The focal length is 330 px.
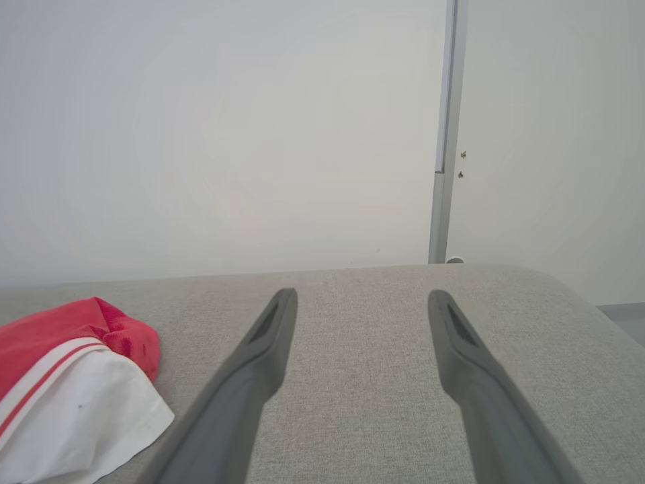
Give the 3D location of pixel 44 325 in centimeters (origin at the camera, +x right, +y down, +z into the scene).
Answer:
(-20.7, 6.2, 26.5)

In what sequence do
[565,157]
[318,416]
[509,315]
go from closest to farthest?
1. [318,416]
2. [509,315]
3. [565,157]

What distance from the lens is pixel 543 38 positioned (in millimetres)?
528

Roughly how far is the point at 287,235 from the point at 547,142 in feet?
1.73

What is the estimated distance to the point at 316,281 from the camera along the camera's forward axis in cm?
42.7

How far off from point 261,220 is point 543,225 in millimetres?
583

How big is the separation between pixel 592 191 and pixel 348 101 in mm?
546

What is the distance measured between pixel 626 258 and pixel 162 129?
0.99m

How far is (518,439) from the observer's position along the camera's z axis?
5.9cm

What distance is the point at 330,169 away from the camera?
0.57 meters

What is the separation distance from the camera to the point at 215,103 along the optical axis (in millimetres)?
527

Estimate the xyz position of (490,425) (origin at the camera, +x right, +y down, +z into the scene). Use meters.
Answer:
(0.034, 0.037, 0.064)

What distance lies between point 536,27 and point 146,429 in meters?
0.75

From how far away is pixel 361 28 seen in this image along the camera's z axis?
0.49 m

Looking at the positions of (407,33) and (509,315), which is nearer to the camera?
(509,315)

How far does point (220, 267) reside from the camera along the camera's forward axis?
0.64 meters

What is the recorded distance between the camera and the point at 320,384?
10.62 inches

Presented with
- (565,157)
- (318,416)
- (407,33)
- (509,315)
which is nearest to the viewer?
(318,416)

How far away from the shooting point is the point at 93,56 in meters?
0.49

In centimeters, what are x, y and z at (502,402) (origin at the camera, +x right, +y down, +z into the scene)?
(3.8, 3.4, 6.6)

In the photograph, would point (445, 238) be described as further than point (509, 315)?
Yes

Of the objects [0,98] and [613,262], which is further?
[613,262]

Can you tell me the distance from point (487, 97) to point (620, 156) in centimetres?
32.3
